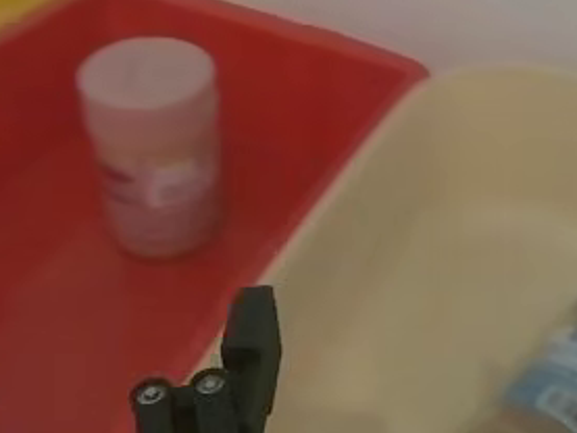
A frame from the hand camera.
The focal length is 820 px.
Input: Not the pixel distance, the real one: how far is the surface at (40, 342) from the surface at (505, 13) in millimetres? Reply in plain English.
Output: Approximately 233 mm.
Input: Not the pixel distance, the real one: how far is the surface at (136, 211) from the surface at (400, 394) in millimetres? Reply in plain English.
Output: Approximately 124 mm.
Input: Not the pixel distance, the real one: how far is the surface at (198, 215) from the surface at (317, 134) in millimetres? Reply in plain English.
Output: Approximately 66 mm.
